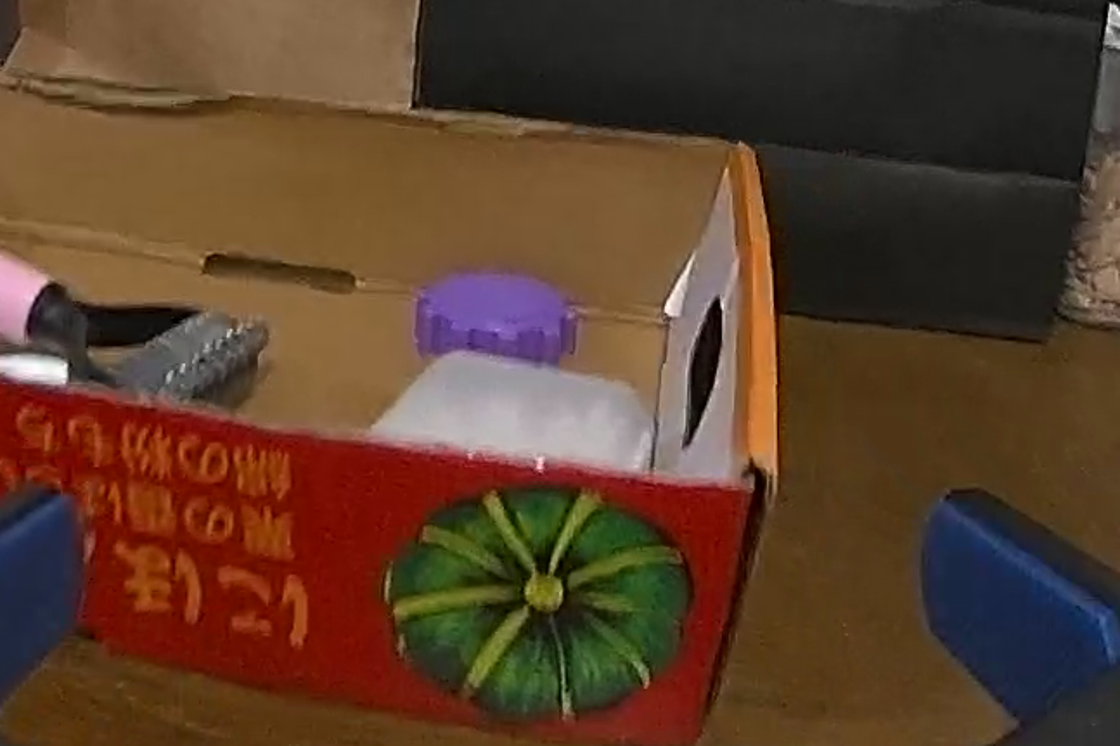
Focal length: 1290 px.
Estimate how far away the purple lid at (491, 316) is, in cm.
42.2
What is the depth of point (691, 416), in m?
0.334
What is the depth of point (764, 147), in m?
0.466
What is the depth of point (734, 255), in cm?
35.6
